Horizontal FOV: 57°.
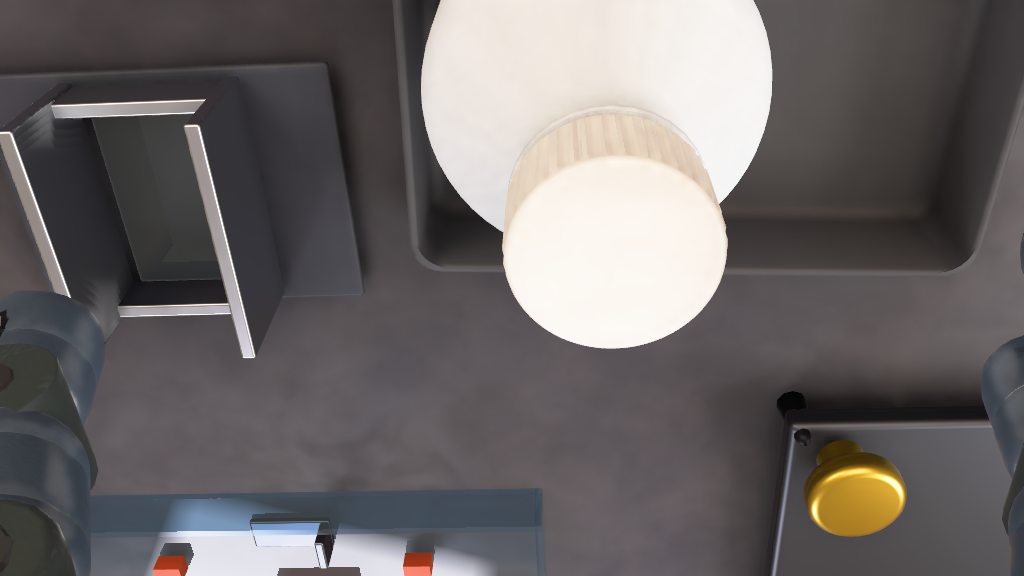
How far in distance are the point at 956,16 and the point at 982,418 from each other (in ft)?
0.51

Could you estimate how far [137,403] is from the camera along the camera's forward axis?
0.39 meters

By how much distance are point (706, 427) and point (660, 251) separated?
26.9cm

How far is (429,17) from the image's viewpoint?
0.30 metres

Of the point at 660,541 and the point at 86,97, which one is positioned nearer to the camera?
the point at 86,97

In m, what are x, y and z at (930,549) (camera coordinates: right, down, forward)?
(0.175, 0.110, 0.392)

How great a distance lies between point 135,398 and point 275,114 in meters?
0.15

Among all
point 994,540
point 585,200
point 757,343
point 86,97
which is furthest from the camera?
point 994,540

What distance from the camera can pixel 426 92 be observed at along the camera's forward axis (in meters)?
0.18

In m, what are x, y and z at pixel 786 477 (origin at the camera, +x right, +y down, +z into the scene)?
(0.110, 0.076, 0.374)

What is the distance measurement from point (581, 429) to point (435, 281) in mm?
92

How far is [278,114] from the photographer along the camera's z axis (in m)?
0.31

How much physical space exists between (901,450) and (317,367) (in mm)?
232

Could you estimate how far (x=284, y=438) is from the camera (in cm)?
39.7

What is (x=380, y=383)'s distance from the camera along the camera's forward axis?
1.244 ft

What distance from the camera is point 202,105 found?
0.28 metres

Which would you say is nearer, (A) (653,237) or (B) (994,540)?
(A) (653,237)

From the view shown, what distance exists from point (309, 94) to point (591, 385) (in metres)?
0.16

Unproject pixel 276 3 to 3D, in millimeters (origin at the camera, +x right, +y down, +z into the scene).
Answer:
(-75, -91, 299)

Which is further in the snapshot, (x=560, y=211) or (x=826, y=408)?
(x=826, y=408)

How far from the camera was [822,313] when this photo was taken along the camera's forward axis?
355 mm

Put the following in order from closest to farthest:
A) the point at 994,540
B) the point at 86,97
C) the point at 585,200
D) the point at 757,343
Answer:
the point at 585,200
the point at 86,97
the point at 757,343
the point at 994,540

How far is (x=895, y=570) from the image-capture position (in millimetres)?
399
